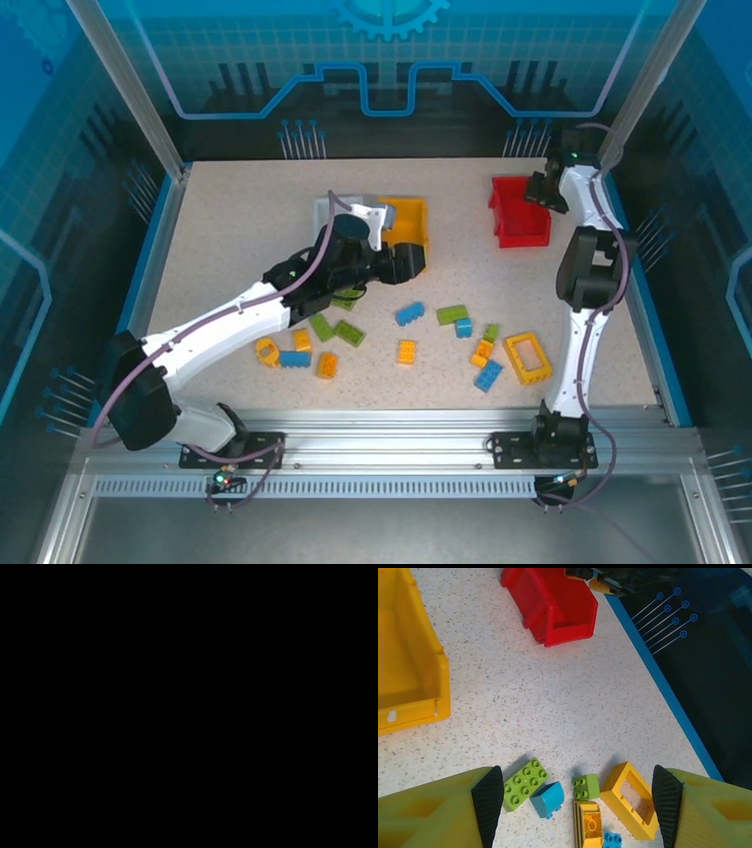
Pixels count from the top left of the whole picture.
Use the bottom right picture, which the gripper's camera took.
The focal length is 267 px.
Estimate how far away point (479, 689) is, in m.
0.364
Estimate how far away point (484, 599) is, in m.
0.438
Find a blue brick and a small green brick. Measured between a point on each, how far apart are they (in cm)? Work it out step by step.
Blue brick: pixel (548, 799), depth ≈ 32.0 cm
Small green brick: pixel (586, 785), depth ≈ 35.9 cm
Difference across the image ≈ 4.8 cm
Depth difference = 35.9 − 32.0 = 3.9 cm
Distance = √(difference across the image² + depth difference²) = √(4.8² + 3.9²) = 6.2 cm
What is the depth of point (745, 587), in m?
0.521
